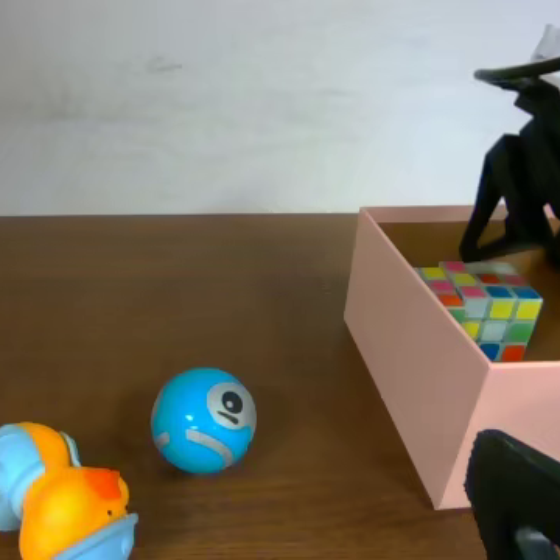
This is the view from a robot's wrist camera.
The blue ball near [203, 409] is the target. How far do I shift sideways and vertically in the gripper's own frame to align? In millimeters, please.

In the gripper frame, pointing the fingers straight at the blue ball near [203, 409] calls for a shift of 15 millimeters to the left and 102 millimeters down.

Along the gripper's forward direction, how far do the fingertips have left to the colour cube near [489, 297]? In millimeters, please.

About 228 millimeters.

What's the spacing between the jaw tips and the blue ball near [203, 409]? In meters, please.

roughly 0.169 meters

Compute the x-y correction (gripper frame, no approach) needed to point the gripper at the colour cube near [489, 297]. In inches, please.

Move the gripper 6.8 inches to the right and 3.4 inches down.

